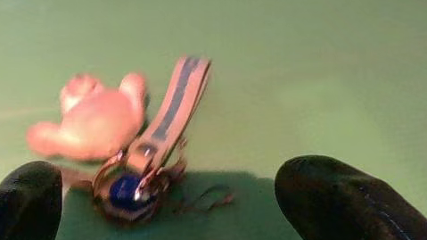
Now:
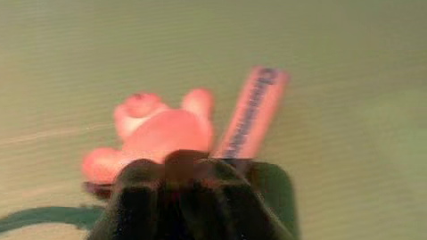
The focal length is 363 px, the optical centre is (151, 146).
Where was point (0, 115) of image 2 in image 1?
out of view
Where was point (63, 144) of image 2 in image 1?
[15, 124]
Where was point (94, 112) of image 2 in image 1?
[45, 96]
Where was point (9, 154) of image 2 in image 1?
out of view
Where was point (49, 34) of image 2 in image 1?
[5, 26]
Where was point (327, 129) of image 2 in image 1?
[252, 112]
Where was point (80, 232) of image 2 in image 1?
hidden
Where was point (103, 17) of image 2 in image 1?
[56, 12]
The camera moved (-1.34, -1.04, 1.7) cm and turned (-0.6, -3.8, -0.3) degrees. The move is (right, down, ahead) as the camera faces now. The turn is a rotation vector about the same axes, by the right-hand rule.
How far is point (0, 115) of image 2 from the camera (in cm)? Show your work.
In image 1: out of view, so can't triangulate
Depth by eye ≈ 14.2 cm
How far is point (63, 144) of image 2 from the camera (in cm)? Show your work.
In image 1: (15, 124)
Lens distortion: small
Corrected for the turn = (15, 124) rotated by (0.6, 3.8, 0.3) degrees = (42, 120)
Shift in y = 120 − 144 = -24 px
Pixels from centre = 120 − 146 = -26 px
Depth = (focal length × move down − pixels from centre × move ahead) ÷ shift = (363 × (-1.04) − (-26) × 1.7) ÷ (-24) = (-377.52 − (-44.2)) ÷ (-24) = -333.32 ÷ (-24) = 13.9 cm
